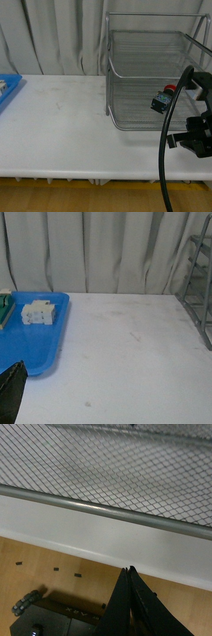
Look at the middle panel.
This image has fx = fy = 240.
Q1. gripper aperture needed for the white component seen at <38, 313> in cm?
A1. 8.2

